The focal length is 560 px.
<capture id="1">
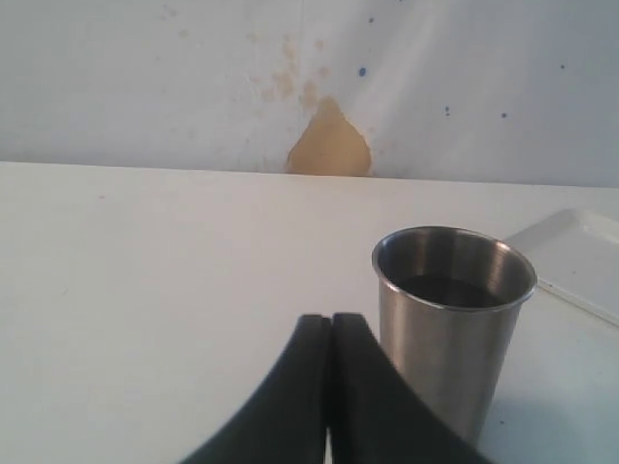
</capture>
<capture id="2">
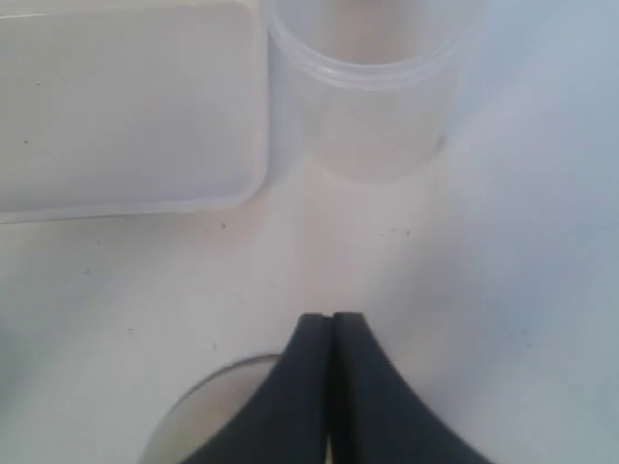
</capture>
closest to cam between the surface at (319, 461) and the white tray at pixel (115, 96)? The surface at (319, 461).
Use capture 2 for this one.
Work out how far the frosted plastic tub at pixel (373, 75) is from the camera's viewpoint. 23.3 cm or so.
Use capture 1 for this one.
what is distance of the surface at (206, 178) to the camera Its depth is about 71.0 cm.
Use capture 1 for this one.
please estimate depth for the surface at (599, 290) The surface at (599, 290) sits about 51.5 cm away.
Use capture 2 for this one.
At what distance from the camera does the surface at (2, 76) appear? Approximately 41.5 cm.
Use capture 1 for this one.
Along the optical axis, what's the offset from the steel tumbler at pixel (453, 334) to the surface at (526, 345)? It's 15.4 cm farther away.
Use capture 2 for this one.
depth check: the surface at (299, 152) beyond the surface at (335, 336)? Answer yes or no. yes
